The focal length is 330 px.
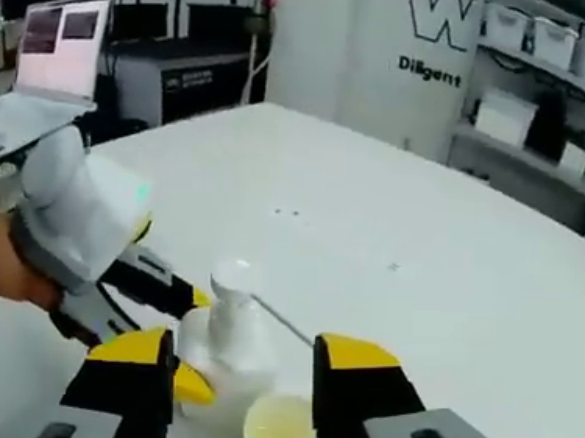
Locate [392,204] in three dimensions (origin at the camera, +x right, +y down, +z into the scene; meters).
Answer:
(0.225, -0.027, 0.719)

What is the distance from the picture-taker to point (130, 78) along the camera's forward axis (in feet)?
6.990

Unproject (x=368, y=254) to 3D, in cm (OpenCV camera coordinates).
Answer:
(13.1, 6.2, 55.2)

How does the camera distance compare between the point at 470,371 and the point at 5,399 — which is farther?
the point at 470,371

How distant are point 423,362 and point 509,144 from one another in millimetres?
2011

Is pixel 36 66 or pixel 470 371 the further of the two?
pixel 36 66

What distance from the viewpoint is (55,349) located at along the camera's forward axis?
0.929 feet

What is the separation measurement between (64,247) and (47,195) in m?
0.032

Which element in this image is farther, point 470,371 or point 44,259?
point 470,371

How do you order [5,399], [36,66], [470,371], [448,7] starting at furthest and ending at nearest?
[448,7] > [36,66] > [470,371] > [5,399]

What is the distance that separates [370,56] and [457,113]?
0.875 m

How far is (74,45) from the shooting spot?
1.689 feet

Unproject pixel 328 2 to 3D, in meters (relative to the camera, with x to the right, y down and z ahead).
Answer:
(0.357, -1.667, 2.179)

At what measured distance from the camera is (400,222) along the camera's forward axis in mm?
662

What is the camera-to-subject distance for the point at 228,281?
7.31 inches

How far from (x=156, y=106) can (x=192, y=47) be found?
2.722ft

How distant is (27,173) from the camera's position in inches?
4.83

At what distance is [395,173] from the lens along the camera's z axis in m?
0.870

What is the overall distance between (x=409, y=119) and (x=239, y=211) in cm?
239.8

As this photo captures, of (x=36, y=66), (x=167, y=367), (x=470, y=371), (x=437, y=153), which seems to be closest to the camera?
(x=167, y=367)

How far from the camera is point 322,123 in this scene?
1.137 metres

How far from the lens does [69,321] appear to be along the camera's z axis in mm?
156

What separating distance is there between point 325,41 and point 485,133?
1.415 meters
